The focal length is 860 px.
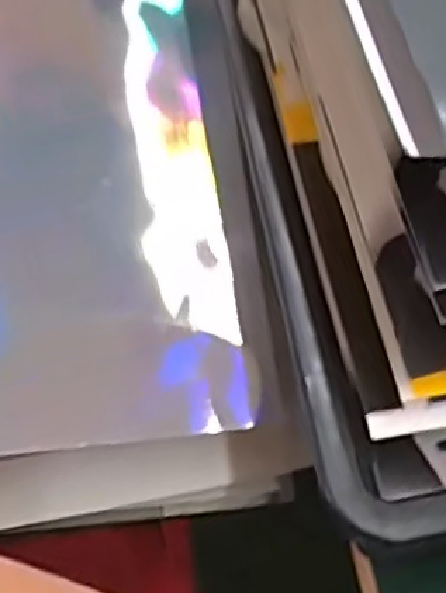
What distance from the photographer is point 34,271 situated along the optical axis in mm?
514

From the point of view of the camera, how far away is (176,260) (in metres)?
0.54

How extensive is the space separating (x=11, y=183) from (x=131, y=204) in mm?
75

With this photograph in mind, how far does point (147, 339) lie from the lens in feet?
1.58

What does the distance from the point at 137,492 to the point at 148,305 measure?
10.6 centimetres

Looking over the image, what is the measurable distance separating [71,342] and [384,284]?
0.22 metres

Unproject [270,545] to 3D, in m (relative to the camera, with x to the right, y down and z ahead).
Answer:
(0.043, 0.215, 0.760)

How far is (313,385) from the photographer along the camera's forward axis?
1.178ft

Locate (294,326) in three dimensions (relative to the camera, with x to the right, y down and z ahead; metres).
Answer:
(0.032, 0.013, 0.384)

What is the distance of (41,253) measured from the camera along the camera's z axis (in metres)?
0.52

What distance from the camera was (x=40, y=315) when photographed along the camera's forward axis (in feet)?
1.64

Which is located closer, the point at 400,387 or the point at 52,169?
the point at 400,387

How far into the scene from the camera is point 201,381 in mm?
462

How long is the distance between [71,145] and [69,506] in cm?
22.2

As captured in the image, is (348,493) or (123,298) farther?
(123,298)

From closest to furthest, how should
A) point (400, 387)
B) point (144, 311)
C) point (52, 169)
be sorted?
1. point (400, 387)
2. point (144, 311)
3. point (52, 169)

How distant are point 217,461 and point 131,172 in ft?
0.60

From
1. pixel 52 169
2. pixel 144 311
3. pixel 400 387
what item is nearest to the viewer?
pixel 400 387

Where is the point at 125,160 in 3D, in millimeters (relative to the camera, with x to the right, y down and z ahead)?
(-59, -85, 547)

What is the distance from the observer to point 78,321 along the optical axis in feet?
1.62

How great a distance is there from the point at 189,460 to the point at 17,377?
0.10 meters

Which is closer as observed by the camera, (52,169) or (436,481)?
(436,481)

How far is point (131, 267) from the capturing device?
514 millimetres
